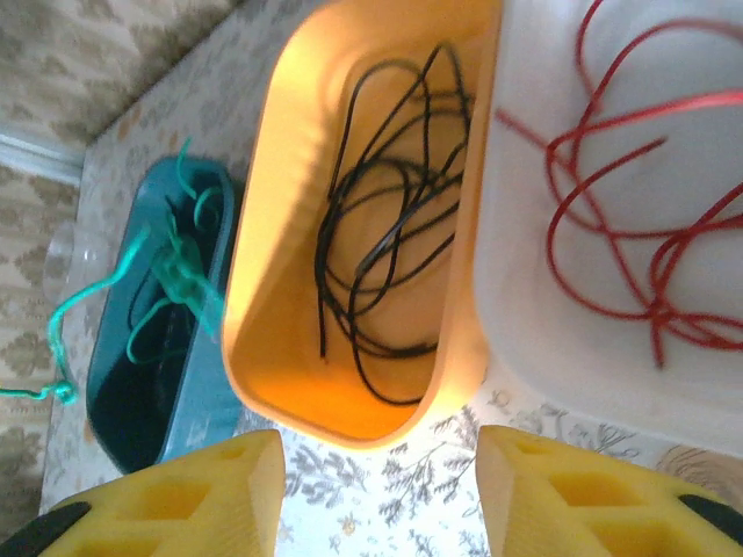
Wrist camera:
Laterally, the yellow bin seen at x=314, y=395 lies away from the gripper tips by 36 millimeters left.
The forward distance from the fingertips along the gripper's axis to the yellow bin is 146 millimeters.
